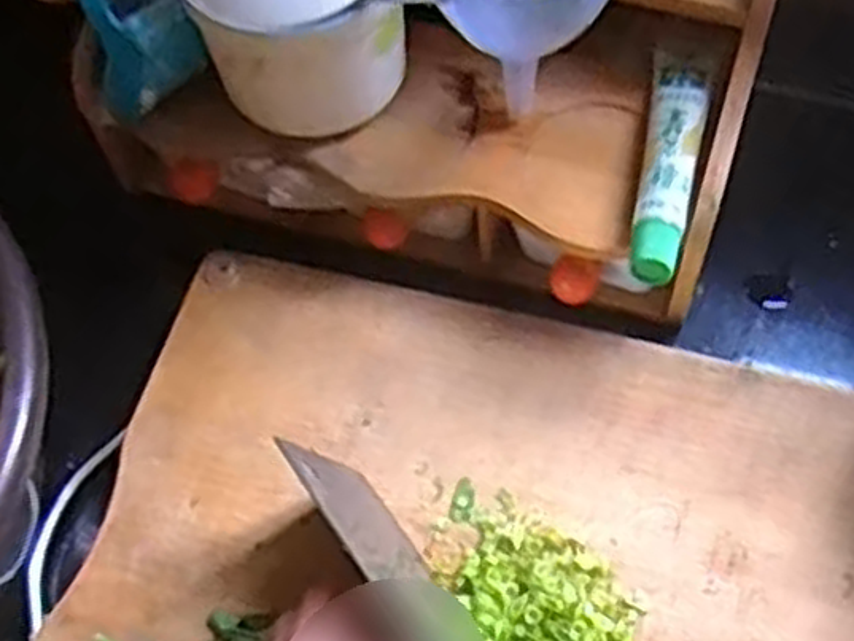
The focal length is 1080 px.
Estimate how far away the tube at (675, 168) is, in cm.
50.7
